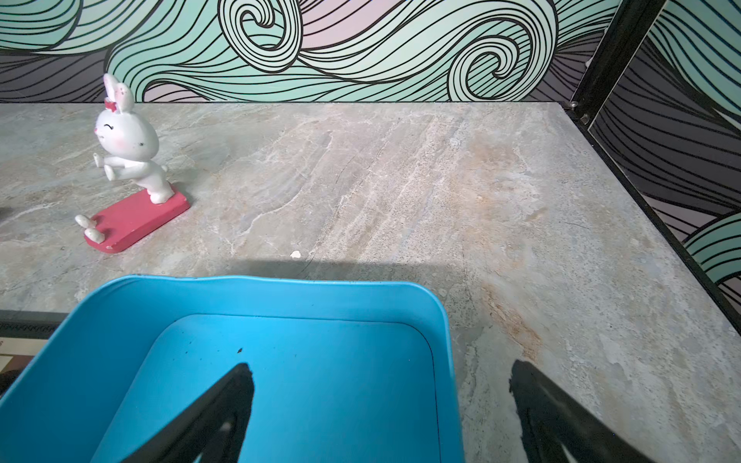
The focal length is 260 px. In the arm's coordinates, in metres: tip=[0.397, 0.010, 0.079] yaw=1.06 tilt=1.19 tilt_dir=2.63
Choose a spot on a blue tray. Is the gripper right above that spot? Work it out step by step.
Blue tray: pixel (280, 297)
Spot straight below the gripper: (377, 412)
Error right in the picture ≈ -0.057 m
Error up in the picture ≈ 0.049 m
Picture right, in the arm's axes = (cos(yaw), sin(yaw)) = (cos(1.06), sin(1.06)) = (0.489, 0.872)
Picture up, in the arm's axes = (-sin(yaw), cos(yaw)) = (-0.872, 0.489)
Move = error right * picture right + error up * picture up = -0.057 * (0.489, 0.872) + 0.049 * (-0.872, 0.489) = (-0.071, -0.026) m
New position = tip + move = (0.397, 0.010) + (-0.071, -0.026) = (0.326, -0.016) m
Length of the move = sqrt((-0.071)^2 + (-0.026)^2) = 0.076 m
Lined up (within 0.02 m)? 0.076 >= 0.02, so no
